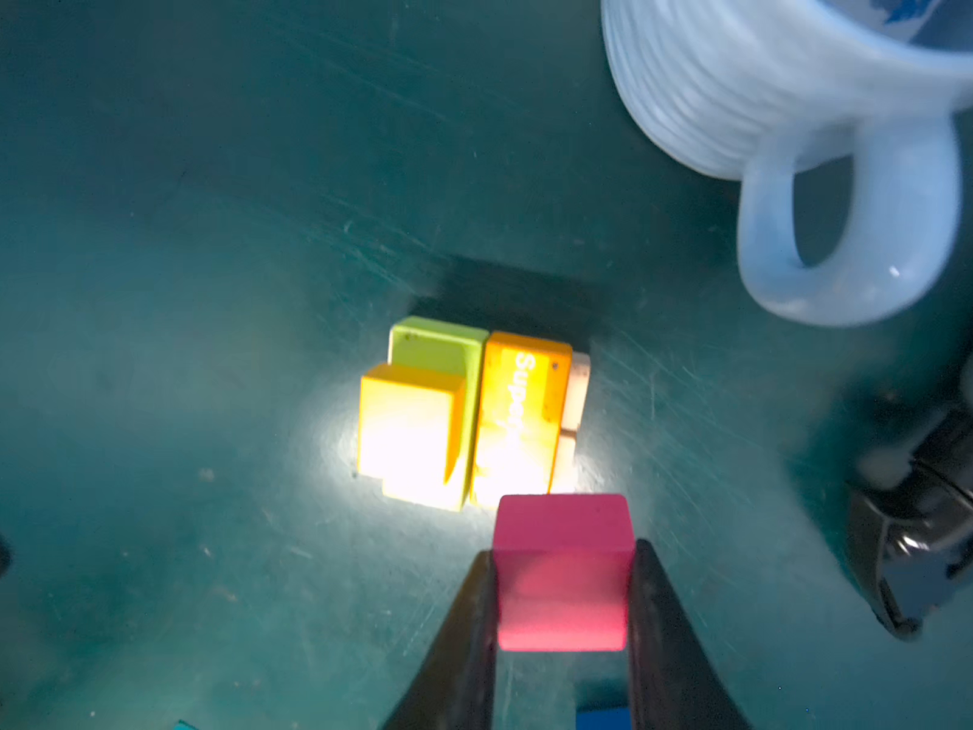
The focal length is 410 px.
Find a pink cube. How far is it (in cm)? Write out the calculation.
Location: (565, 541)
Opposite edges: (497, 573), (629, 573)
Apparent size = 629 - 497 = 132 px
Real size ≈ 2.8 cm
Depth = focal length × real size / apparent size = 410 × 2.8 / 132 = 8.7 cm
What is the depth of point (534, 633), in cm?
9.1
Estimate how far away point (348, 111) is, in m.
0.15
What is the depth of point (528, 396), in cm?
13.7
